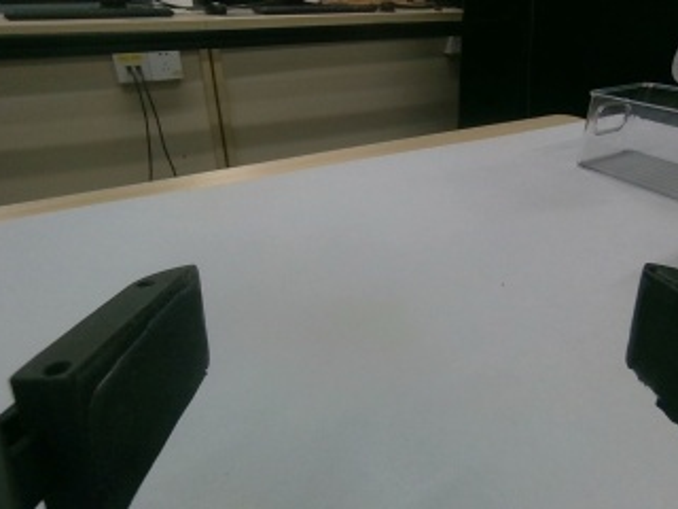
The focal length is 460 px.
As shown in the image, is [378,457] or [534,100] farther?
[534,100]

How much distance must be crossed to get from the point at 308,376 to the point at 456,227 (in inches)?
7.02

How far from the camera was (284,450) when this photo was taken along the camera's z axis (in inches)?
7.41

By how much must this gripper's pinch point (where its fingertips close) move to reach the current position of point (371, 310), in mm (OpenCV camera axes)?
(2, 25, 150)

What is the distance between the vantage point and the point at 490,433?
18.9 centimetres

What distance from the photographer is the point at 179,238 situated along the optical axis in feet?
1.118

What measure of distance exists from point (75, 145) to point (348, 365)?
1.350 meters

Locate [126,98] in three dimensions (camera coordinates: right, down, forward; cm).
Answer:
(-59.0, -43.4, 132.0)

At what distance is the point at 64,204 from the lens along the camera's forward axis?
454mm

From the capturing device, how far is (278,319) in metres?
0.260

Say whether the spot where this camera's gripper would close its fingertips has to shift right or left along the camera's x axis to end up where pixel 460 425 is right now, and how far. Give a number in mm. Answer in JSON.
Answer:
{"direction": "right", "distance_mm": 35}

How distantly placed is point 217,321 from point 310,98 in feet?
4.762

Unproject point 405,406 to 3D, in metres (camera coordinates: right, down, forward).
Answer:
(0.030, 0.068, 0.204)

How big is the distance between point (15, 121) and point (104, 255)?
116.8cm

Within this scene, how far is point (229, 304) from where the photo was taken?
0.272m

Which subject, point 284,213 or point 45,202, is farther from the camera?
point 45,202

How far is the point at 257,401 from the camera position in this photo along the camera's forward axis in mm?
210

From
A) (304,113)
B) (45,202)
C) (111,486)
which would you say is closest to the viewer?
(111,486)

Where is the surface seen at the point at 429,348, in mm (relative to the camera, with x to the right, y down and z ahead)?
(47, 49, 234)

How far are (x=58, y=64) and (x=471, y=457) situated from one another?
1402 mm

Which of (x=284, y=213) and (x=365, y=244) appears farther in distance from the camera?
(x=284, y=213)

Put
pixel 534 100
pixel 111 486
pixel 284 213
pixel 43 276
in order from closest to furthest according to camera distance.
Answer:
pixel 111 486 → pixel 43 276 → pixel 284 213 → pixel 534 100

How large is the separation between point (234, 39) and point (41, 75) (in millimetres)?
491

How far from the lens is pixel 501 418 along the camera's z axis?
196mm

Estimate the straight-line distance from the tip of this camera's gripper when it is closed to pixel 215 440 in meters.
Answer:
0.127

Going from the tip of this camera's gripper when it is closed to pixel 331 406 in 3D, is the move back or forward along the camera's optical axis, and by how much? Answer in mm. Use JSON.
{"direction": "forward", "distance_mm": 94}

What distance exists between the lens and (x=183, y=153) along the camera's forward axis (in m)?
1.463
